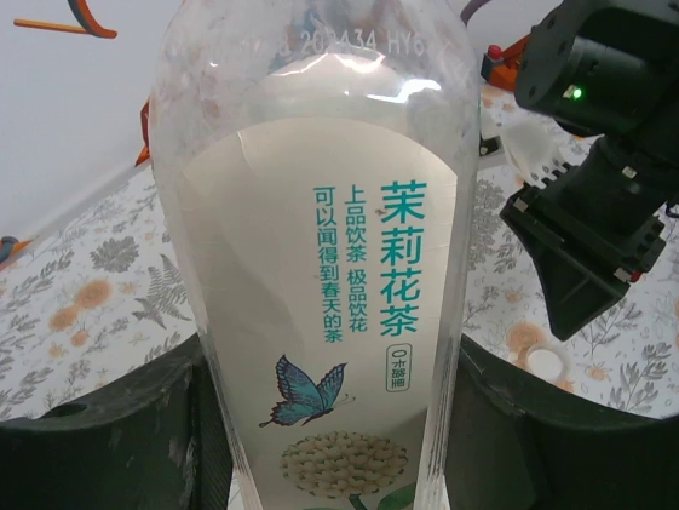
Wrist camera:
Q1. Out of point (50, 13) and point (209, 152), which one is the farther away?
A1. point (50, 13)

Q2. how far is point (209, 152) from point (203, 187) in real life
Answer in mm.
A2. about 5 mm

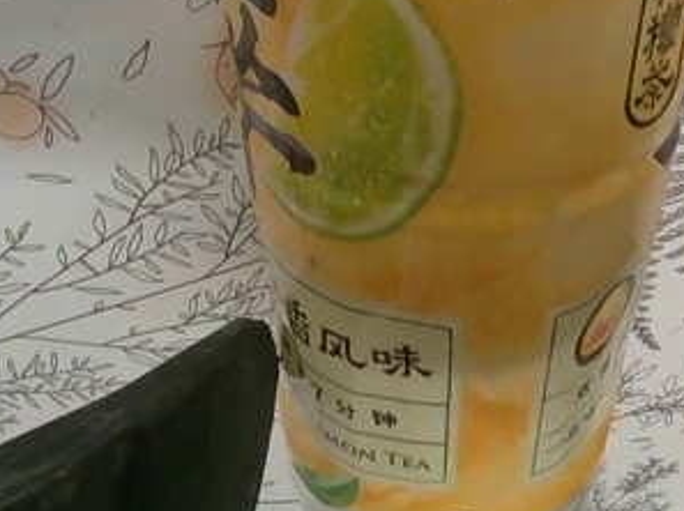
Q3. Out of point (95, 231) and point (618, 125), which one is the farther away?
A3. point (95, 231)

Q4. how far is point (447, 118) from point (183, 139) in real life
Answer in mm.
A4. about 84 mm

